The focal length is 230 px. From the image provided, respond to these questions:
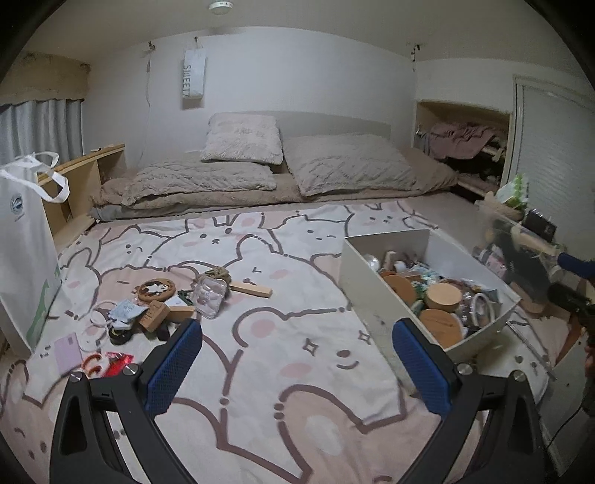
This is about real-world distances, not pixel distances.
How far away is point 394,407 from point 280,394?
16.6cm

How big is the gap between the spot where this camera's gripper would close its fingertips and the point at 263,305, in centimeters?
32.3

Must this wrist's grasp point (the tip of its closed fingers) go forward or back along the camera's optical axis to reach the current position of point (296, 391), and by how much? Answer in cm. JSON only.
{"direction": "forward", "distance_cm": 15.4}

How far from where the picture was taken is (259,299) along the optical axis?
0.454 meters

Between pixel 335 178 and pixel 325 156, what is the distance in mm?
133

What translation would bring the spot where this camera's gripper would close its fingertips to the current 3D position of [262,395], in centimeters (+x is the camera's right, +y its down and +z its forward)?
(-4.6, 16.2, 14.7)

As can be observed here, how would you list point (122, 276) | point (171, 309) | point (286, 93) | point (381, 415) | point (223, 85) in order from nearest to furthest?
point (381, 415), point (171, 309), point (122, 276), point (223, 85), point (286, 93)

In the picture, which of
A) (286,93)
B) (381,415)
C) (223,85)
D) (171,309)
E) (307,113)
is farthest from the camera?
(307,113)

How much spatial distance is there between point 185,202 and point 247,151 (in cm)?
36.8

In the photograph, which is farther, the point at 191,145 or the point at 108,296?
the point at 191,145

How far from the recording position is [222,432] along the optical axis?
0.723 ft

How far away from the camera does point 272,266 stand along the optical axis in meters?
0.552

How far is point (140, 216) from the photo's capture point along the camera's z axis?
75.7cm

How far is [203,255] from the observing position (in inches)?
23.44

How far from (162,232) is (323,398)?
2.285 ft

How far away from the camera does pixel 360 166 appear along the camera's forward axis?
1.008 meters

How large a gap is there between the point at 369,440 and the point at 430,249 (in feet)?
1.546

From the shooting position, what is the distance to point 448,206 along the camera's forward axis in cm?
97.3

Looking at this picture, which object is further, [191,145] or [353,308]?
[191,145]

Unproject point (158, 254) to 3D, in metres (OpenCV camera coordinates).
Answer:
(-0.396, -0.005, 0.581)

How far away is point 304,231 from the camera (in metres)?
0.711

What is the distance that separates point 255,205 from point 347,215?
368mm

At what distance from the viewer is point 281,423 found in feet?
0.785

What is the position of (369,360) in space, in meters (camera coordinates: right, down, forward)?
(0.120, 0.169, 0.327)

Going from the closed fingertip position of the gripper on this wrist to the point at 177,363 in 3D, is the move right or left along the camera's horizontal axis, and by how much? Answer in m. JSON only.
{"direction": "left", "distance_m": 0.049}

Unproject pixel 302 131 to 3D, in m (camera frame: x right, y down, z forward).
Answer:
(0.042, -0.725, 1.201)
